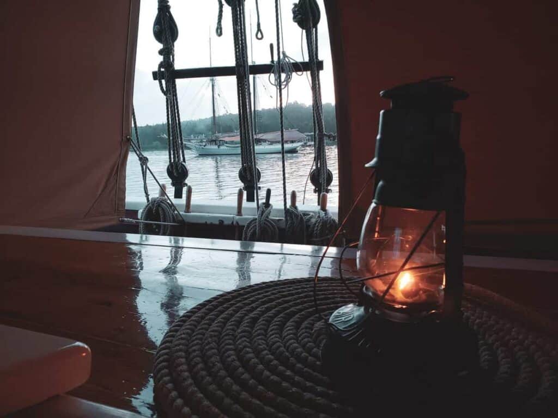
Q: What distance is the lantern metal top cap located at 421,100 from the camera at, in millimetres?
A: 646 millimetres
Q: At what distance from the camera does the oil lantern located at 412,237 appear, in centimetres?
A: 67.6 centimetres
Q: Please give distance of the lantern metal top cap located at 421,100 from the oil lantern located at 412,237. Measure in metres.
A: 0.118 metres
